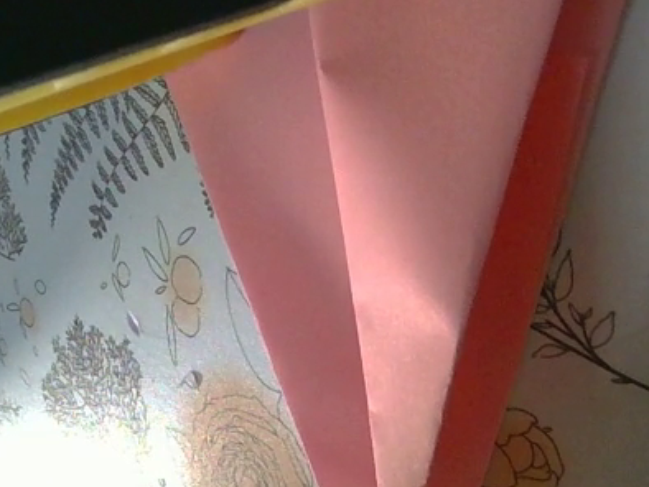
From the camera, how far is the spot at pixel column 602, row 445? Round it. Close to 8 cm.
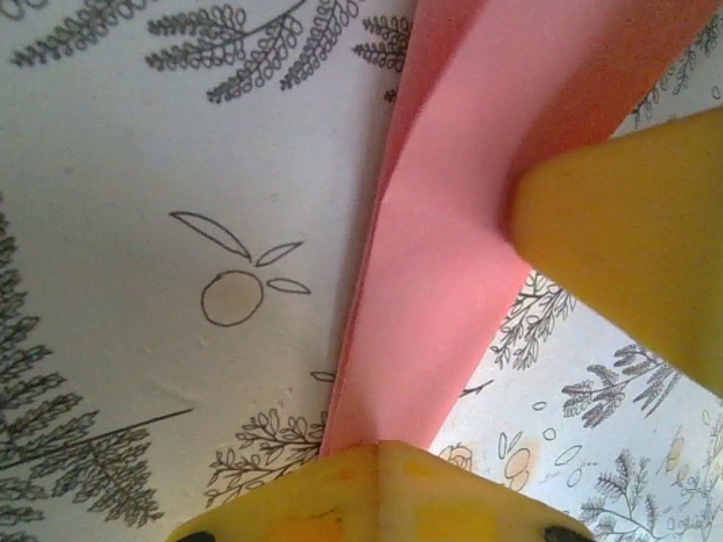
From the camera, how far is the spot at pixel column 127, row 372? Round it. Close to 6 cm.
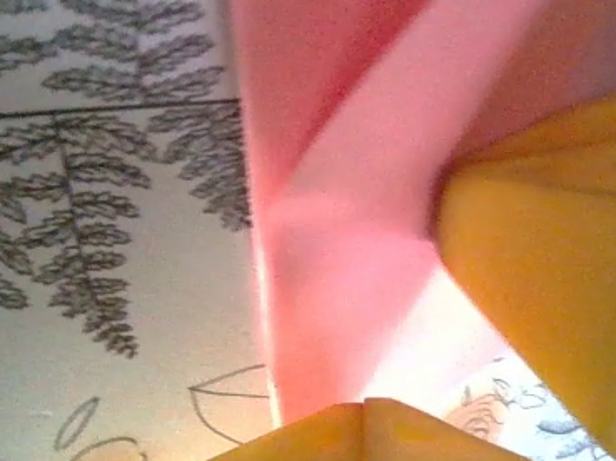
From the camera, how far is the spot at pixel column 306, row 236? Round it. Close to 8 cm.
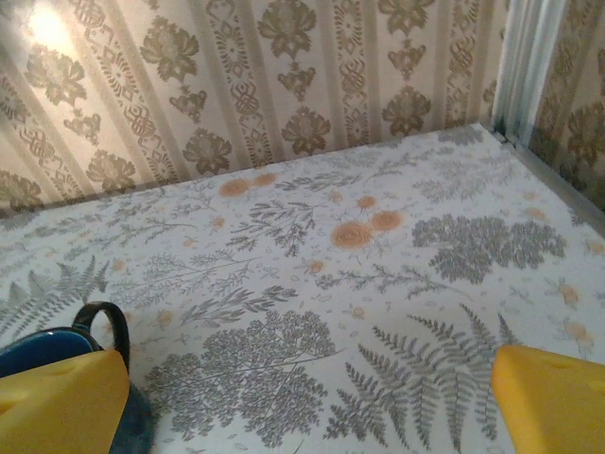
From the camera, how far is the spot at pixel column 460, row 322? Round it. Close to 28 cm.
